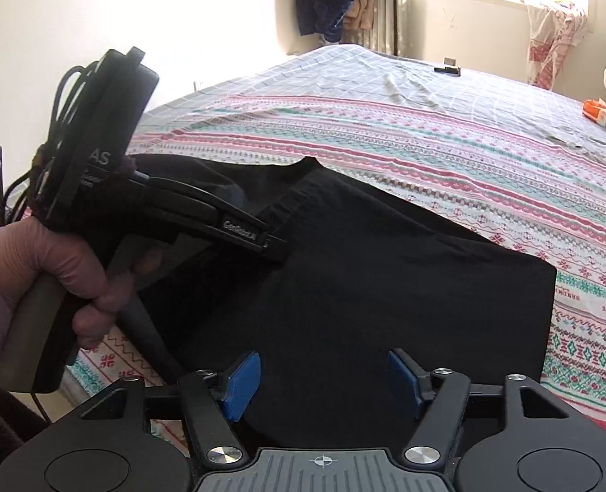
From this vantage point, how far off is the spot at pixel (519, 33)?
1639 millimetres.
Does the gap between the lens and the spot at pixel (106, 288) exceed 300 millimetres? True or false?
False.
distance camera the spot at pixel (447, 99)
795 millimetres.
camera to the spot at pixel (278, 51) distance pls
2149 millimetres.
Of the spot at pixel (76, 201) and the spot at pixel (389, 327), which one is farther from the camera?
The spot at pixel (389, 327).
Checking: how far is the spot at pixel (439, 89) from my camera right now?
895 millimetres.
